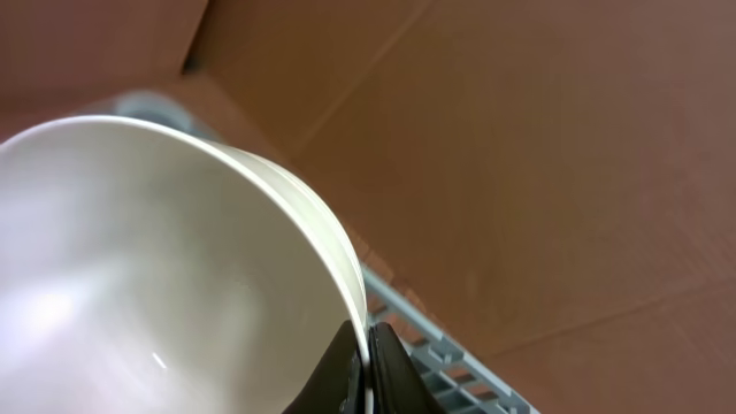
- how far away is the spot at pixel (695, 73) from the camera in this shot
A) 3.7 in
B) 11.1 in
C) 6.4 in
D) 19.3 in
- B)
- Say whether the spot at pixel (679, 322) sits closer to the lens than the spot at pixel (692, 98) does.
A) Yes
B) No
- B)
- What depth would a depth sensor at the camera report for the spot at pixel (290, 75)?
A) 25.4 in
B) 16.5 in
- B)
- Camera-to-spot at pixel (575, 344) range?
A) 8.1 in
B) 17.4 in
C) 37.5 in
D) 3.7 in
- B)
- What's the z-distance of the spot at pixel (641, 284) from the camera?
A) 14.9 in
B) 5.7 in
C) 9.2 in
- A)
- The spot at pixel (698, 339) — depth?
A) 4.7 in
B) 15.0 in
C) 26.7 in
D) 8.4 in
- B)
